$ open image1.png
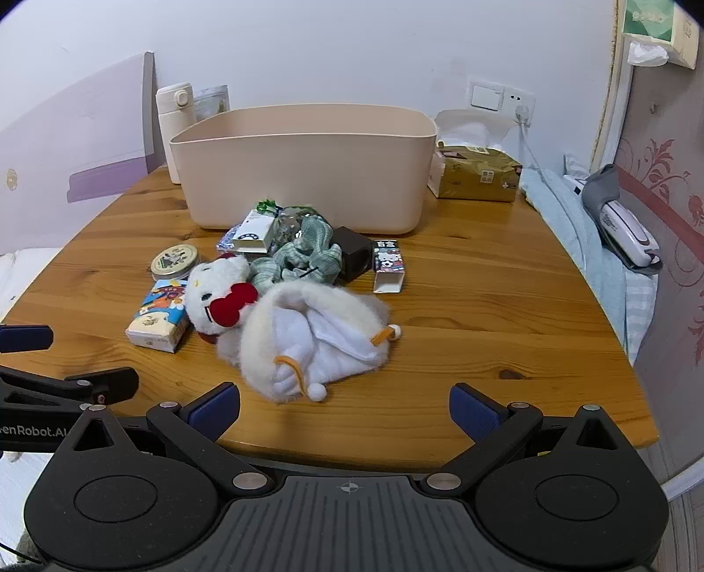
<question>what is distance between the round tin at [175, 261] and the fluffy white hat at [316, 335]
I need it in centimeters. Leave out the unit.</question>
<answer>17.5</answer>
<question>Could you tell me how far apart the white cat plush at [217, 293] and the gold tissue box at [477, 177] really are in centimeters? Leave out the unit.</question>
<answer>37.0</answer>
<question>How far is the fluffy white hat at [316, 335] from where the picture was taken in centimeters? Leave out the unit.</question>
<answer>20.8</answer>
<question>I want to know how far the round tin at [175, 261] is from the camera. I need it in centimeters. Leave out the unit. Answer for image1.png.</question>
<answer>28.3</answer>
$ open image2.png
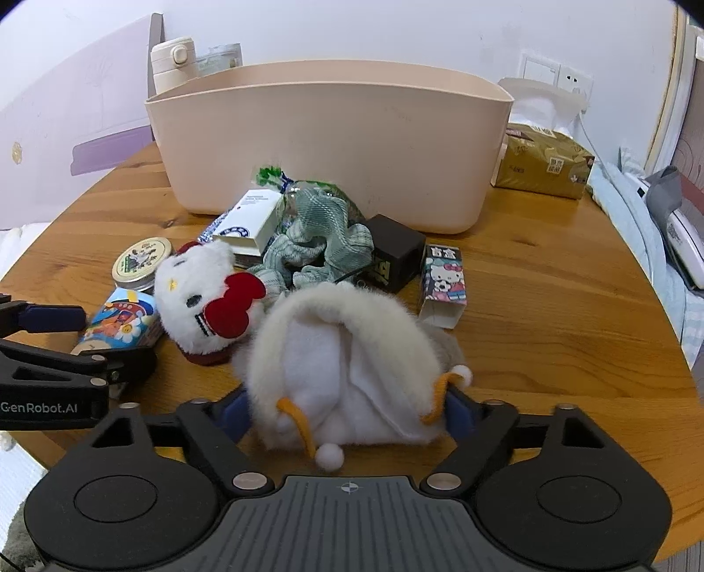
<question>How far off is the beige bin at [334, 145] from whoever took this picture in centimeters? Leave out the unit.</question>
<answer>19.1</answer>
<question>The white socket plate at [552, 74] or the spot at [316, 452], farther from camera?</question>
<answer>white socket plate at [552, 74]</answer>
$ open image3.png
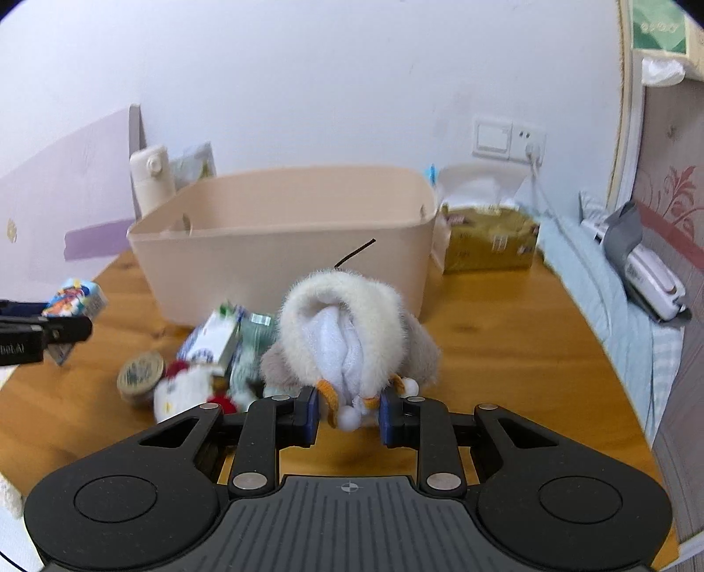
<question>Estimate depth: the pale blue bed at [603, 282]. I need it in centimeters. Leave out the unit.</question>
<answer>36.6</answer>
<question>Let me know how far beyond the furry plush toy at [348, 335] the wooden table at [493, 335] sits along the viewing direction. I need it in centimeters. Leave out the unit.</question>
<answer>17.3</answer>
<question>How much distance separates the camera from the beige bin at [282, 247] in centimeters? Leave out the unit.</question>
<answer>23.1</answer>
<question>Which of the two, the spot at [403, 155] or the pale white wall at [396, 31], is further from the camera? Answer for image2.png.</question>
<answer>pale white wall at [396, 31]</answer>
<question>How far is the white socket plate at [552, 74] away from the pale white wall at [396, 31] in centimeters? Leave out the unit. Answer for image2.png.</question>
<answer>32.2</answer>
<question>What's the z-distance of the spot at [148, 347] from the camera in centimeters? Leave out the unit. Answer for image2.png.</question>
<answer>15.6</answer>
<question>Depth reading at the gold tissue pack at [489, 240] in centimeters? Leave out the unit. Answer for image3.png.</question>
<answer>35.5</answer>
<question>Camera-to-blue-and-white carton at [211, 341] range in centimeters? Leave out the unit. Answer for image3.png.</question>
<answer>25.0</answer>
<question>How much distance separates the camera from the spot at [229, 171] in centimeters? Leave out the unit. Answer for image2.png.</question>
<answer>21.8</answer>
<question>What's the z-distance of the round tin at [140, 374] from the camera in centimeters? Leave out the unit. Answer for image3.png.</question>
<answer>24.3</answer>
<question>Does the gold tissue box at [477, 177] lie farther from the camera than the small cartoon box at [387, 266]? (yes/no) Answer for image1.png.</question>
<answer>Yes.</answer>
